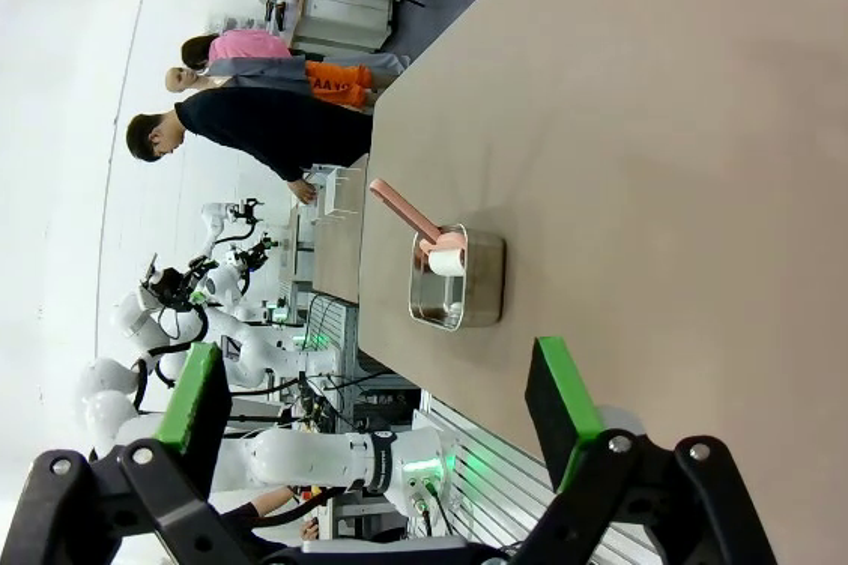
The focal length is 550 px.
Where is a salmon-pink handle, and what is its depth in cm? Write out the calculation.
Pixel: (405, 211)
Endpoints: (373, 182), (436, 238)
Span in the image = √((436 − 373)² + (238 − 182)²) = 84 px
True span ≈ 10.5 cm
Distance from the camera = focal length × true span ÷ span in the image = 550 × 10.5 ÷ 84 = 68.8 cm
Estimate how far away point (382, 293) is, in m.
1.09
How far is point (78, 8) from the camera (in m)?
4.64
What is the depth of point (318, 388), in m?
2.15
